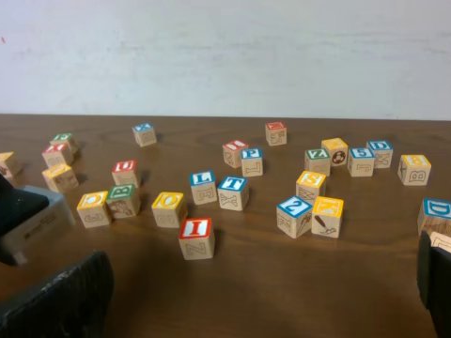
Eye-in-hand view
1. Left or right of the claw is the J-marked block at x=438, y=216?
My answer: right.
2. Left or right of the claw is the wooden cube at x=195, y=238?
My answer: left.
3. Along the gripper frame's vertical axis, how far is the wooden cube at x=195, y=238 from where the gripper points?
In the tool frame, the vertical correction needed to align with the wooden cube at x=195, y=238 is 0.117 metres down.
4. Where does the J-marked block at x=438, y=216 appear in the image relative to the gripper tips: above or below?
In the image, the J-marked block at x=438, y=216 is above the gripper tips.
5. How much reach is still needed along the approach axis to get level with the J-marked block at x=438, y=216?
Roughly 0.196 metres ahead of the tips.
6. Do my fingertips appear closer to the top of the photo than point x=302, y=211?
Nope.
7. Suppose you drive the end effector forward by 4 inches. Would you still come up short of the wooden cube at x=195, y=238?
yep
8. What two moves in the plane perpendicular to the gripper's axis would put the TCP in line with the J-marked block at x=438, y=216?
It's 0.182 metres to the right and 0.106 metres down.
